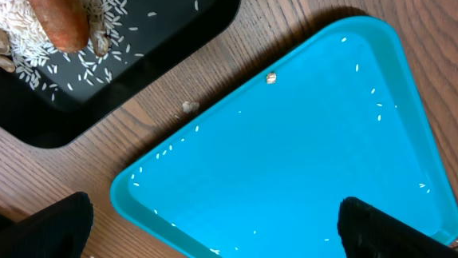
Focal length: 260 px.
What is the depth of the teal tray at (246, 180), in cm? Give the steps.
Actual span ≈ 31.8 cm
Edges: (132, 222), (427, 120)
Span in the image = sqrt((427 - 132)^2 + (222 - 120)^2) = 312 px
Depth = focal length * actual span / span in the image = 260 * 31.8 / 312 = 26.5 cm
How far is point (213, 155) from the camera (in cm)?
25.9
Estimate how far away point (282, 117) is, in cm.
24.4
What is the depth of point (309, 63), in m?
0.22
